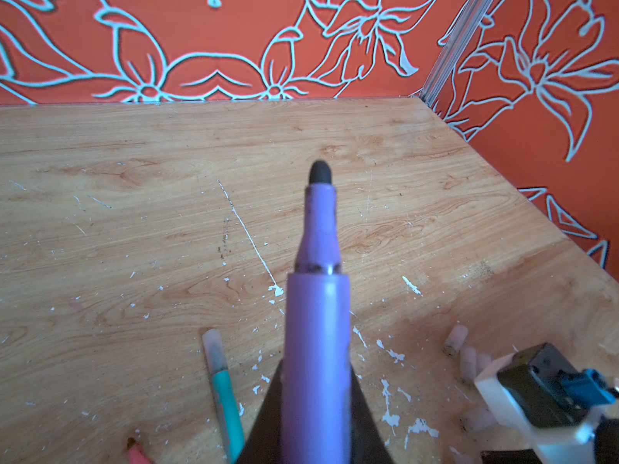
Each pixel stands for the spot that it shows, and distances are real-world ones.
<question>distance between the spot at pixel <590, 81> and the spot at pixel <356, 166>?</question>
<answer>roughly 45.9cm</answer>
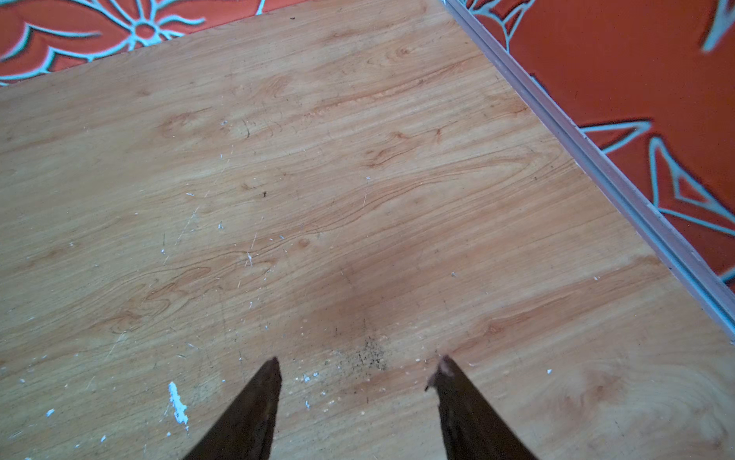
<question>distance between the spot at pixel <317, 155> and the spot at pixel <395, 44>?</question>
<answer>roughly 18.2cm</answer>
